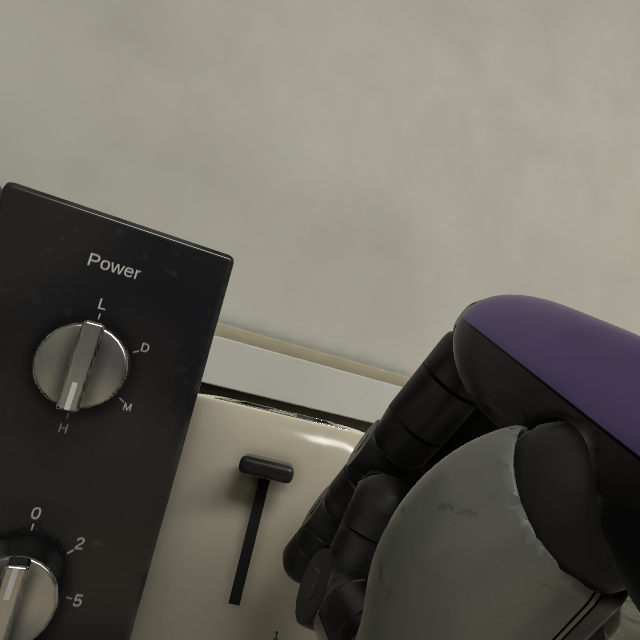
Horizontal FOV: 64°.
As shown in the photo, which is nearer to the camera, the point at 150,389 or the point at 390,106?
the point at 150,389

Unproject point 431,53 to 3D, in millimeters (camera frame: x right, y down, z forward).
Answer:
(186, -444, 854)

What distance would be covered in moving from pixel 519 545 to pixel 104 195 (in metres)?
0.647

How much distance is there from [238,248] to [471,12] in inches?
23.97

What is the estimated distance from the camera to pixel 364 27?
807mm

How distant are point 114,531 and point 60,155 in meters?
0.535

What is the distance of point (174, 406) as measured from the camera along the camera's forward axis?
0.253 meters

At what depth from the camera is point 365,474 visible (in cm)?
23.8

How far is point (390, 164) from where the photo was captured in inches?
31.77

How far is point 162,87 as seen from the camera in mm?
678

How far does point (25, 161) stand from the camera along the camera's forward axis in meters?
0.609

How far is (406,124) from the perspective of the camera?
0.824m

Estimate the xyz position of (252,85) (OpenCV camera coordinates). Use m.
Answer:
(-0.096, -0.333, 0.727)

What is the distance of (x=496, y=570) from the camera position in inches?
4.49

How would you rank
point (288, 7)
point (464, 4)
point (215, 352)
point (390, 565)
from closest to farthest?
point (390, 565) → point (215, 352) → point (288, 7) → point (464, 4)

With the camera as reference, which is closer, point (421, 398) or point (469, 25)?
point (421, 398)

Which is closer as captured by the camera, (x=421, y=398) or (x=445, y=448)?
(x=421, y=398)

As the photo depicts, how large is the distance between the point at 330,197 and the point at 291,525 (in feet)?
1.757

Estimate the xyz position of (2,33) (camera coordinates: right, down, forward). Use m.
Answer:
(-0.378, -0.341, 0.610)

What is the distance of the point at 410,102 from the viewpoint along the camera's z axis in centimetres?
83.0

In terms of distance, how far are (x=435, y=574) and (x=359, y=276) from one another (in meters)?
0.663

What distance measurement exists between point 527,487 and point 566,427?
1.8cm

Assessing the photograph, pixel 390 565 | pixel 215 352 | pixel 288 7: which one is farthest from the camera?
pixel 288 7
